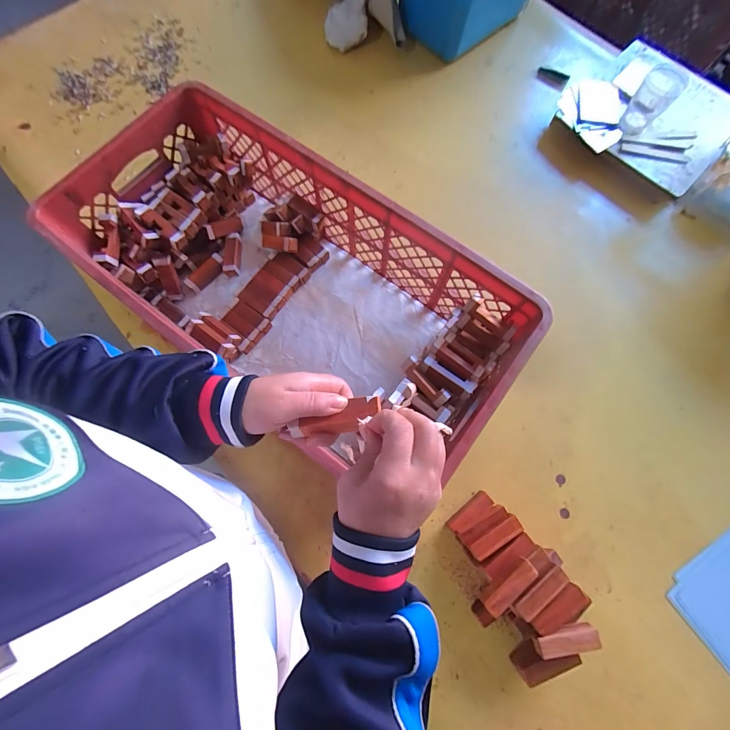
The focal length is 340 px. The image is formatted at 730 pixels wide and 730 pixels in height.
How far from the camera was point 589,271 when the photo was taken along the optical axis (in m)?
0.632

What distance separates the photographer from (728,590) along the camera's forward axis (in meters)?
0.498

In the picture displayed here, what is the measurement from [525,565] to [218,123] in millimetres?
793

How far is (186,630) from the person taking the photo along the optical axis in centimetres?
17.9

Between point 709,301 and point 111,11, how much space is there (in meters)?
1.458

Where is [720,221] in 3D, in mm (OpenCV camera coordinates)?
(686, -277, 655)

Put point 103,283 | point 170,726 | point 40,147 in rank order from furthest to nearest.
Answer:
point 40,147
point 103,283
point 170,726

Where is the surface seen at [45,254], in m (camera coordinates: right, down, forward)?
(-1.409, -0.489, 1.497)

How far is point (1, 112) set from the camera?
718 millimetres

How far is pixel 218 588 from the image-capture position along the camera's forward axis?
0.199 m

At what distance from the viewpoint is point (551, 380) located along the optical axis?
1.930 ft

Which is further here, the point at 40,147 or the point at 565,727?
the point at 40,147

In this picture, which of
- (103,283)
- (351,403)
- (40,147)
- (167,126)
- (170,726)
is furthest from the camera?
(40,147)

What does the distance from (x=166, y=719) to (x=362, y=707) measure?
11.8cm

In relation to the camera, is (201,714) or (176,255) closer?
(201,714)

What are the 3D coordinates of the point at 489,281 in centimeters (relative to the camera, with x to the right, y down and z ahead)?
(16.6, -11.0, 45.1)

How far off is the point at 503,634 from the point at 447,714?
0.402 ft

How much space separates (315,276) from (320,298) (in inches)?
1.80

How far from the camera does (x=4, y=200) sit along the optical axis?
153.9cm

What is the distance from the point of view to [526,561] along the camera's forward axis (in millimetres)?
433

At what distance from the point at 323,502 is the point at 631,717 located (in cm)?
49.9

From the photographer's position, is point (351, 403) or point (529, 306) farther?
point (529, 306)

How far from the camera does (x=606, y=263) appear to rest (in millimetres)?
646
